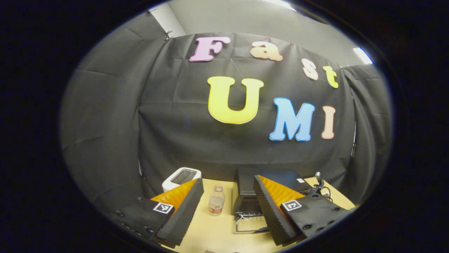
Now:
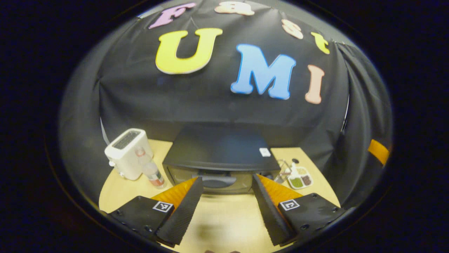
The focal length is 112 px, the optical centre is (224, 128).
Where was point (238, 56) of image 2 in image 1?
[275, 109]
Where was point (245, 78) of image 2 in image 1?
[279, 128]
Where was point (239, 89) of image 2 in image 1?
[275, 137]
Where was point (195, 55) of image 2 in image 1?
[245, 107]
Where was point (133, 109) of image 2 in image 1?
[178, 148]
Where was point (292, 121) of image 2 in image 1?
[312, 156]
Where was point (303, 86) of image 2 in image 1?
[320, 127]
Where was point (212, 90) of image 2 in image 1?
[256, 139]
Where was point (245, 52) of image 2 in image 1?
[280, 105]
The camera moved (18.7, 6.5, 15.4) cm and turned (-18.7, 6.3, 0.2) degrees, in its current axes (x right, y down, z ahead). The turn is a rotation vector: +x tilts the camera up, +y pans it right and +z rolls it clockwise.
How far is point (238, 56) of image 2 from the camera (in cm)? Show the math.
In image 1: (275, 109)
Lens distortion: too large to triangulate
Depth by eye ≈ 46.4 cm
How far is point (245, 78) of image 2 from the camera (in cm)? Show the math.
In image 1: (279, 128)
Lens distortion: too large to triangulate
Depth by eye ≈ 51.9 cm
